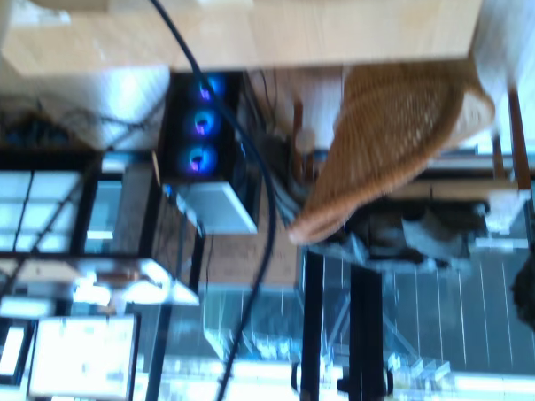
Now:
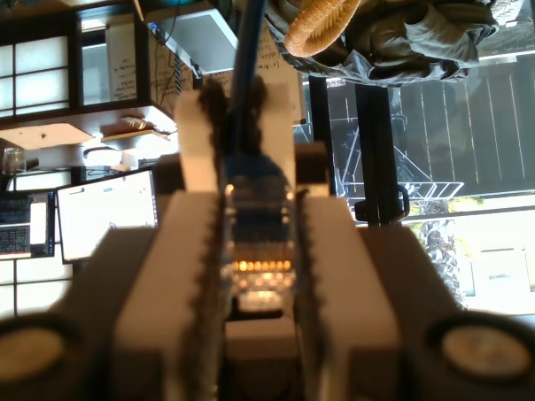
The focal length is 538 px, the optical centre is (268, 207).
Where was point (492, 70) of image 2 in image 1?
[484, 256]
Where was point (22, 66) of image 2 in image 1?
[36, 195]
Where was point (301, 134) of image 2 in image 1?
[293, 294]
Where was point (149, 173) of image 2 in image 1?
[133, 320]
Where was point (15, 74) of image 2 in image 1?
[27, 201]
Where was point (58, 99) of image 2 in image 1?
[62, 230]
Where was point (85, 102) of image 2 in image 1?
[88, 235]
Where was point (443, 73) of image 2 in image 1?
[435, 264]
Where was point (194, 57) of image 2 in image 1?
[200, 219]
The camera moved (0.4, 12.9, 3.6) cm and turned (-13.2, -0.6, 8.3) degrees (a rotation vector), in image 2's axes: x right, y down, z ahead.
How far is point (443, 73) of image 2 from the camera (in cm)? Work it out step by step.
In image 1: (435, 264)
Lens distortion: small
With the camera's turn undone = (435, 264) rotated by (13.2, 0.6, -8.3) degrees = (440, 114)
Disparity in y = 114 - 73 = 41 px
Pixels from centre = 114 - 207 = -93 px
Depth = (focal length * move down - pixels from centre * move ahead) / disparity = (538 * 12.9 - (-93) * 3.6) / 41 = (6940.2 - (-334.8)) / 41 = 7275 / 41 = 177.4 cm
